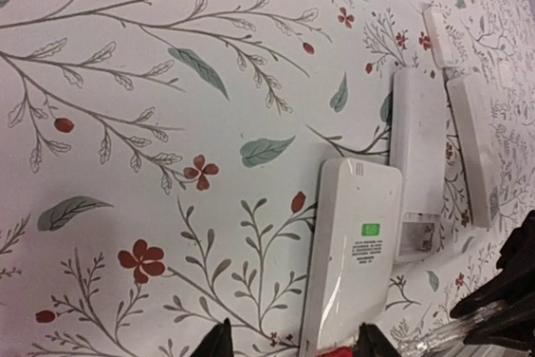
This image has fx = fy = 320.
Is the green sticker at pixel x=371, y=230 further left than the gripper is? No
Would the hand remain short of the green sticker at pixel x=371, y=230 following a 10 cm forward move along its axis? No
